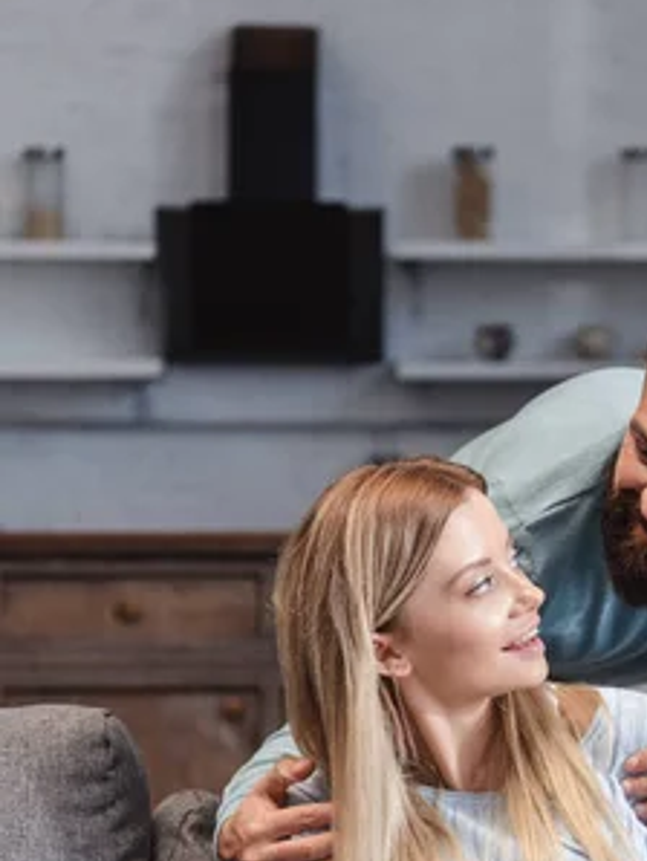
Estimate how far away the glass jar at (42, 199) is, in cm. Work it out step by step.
Edges: (42, 145), (41, 241)
Physical size ≈ 25.9 cm
Apparent size = √((42 − 41)² + (241 − 145)²) = 96 px
Focal length ≈ 2400 px
Distance = focal length × physical size ÷ apparent size = 2400 × 25.9 ÷ 96 = 647.5 cm
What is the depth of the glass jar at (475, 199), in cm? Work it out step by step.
Edges: (472, 145), (472, 242)
Physical size ≈ 26.5 cm
Apparent size = 242 − 145 = 97 px
Distance = focal length × physical size ÷ apparent size = 2400 × 26.5 ÷ 97 = 655.7 cm
